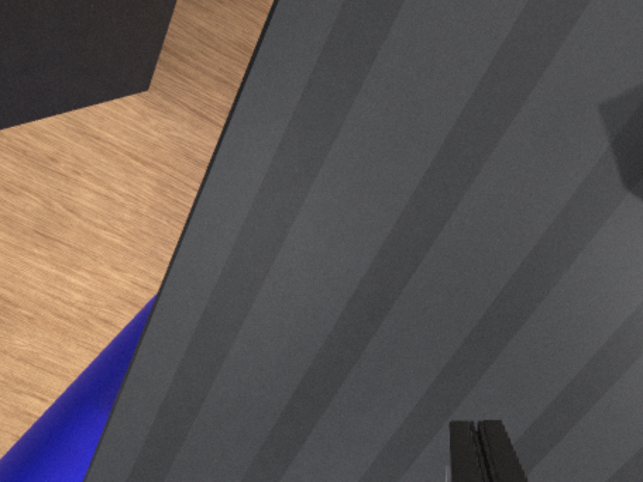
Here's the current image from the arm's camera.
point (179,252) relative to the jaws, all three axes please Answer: 0.105 m left, 0.013 m up and 0.098 m forward to reach point (179,252).
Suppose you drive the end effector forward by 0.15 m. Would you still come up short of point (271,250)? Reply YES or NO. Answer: NO
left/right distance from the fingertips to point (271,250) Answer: About 0.067 m left.
